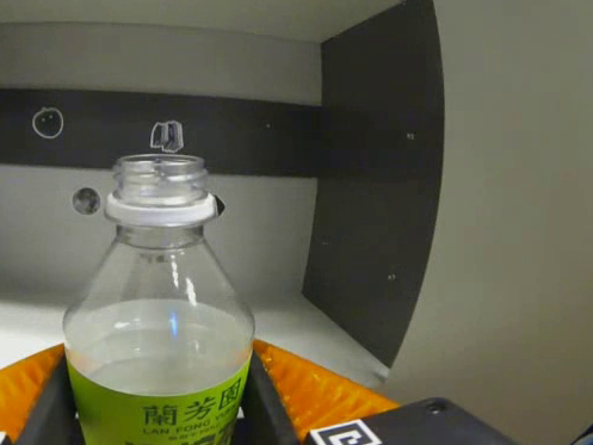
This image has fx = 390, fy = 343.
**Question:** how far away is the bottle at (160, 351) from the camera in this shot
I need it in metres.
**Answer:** 0.095

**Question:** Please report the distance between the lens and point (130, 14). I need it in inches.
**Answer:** 15.2

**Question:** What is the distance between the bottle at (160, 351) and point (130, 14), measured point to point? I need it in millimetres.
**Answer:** 480

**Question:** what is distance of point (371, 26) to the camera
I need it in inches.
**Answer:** 16.3

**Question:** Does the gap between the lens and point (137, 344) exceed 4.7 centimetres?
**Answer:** Yes

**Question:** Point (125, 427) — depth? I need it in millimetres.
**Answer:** 96

